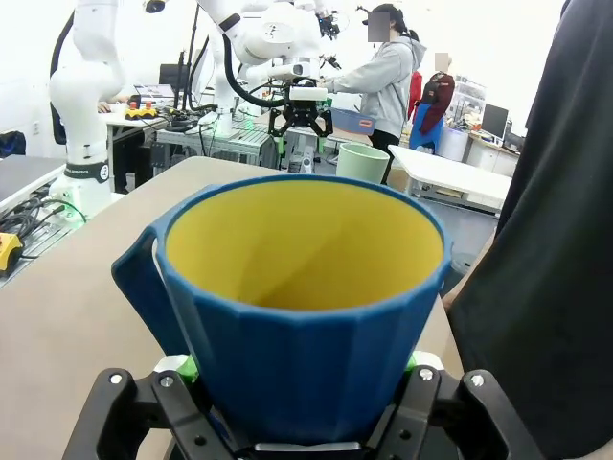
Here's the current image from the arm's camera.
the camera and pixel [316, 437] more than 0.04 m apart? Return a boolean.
True
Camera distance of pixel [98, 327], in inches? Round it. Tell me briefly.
The estimated depth of pixel [98, 327] from the camera is 13 in.
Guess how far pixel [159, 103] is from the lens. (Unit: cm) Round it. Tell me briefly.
Pixel [159, 103] has a depth from the camera of 208 cm.
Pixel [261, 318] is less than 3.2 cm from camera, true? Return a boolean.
False
